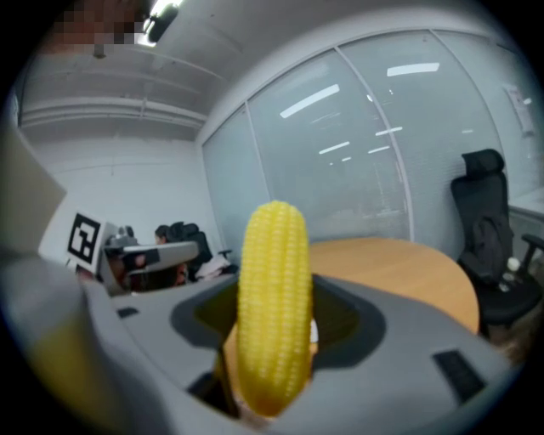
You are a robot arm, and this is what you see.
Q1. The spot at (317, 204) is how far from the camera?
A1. 0.97 m.

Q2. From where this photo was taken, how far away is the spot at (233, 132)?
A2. 1.36 m.

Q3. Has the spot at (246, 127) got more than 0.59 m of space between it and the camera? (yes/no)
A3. Yes.

